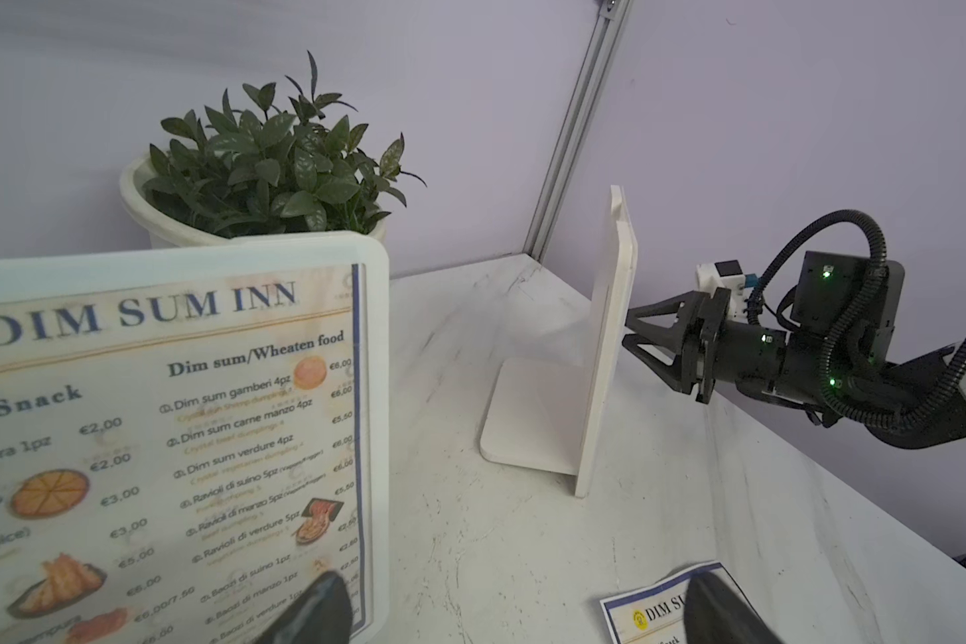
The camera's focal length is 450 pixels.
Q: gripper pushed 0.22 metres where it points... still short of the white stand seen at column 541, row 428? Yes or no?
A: yes
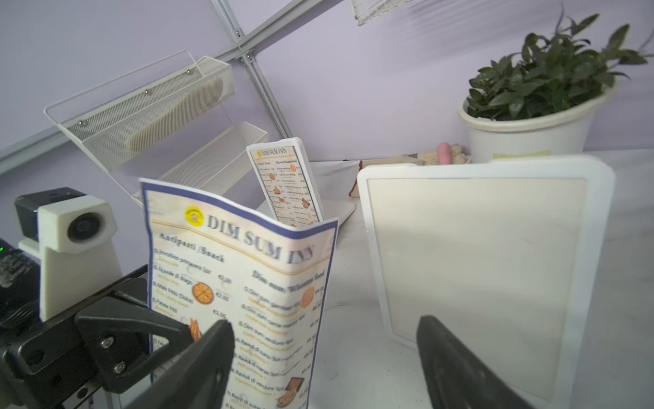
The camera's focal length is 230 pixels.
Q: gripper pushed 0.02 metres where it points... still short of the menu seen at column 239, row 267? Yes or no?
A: yes
